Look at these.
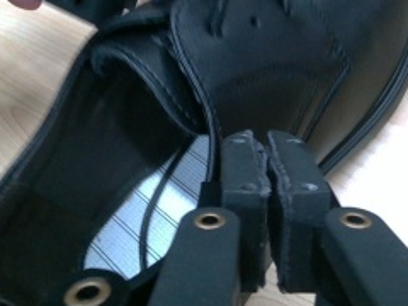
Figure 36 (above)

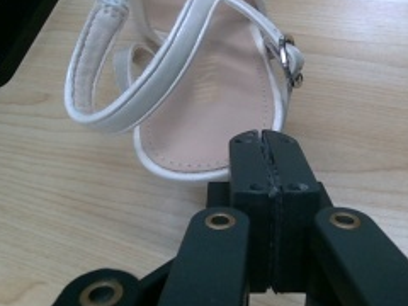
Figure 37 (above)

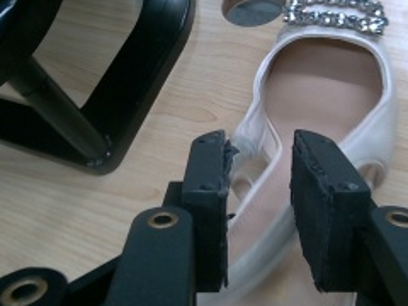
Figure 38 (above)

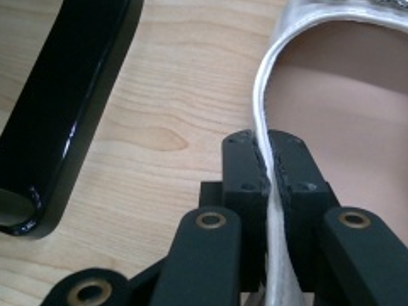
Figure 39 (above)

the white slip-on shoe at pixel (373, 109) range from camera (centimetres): 14.7
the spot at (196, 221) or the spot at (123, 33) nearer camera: spot at (196, 221)
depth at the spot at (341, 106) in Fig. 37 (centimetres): 18.5
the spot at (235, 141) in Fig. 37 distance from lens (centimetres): 11.5
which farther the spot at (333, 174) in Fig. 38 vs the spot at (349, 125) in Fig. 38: spot at (349, 125) in Fig. 38
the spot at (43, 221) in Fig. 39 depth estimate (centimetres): 16.3
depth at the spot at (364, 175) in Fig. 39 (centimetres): 14.0
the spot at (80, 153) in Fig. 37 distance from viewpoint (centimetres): 20.6
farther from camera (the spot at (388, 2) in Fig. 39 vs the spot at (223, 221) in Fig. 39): spot at (388, 2) in Fig. 39
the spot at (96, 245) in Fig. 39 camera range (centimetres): 16.4
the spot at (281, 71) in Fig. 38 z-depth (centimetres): 22.2
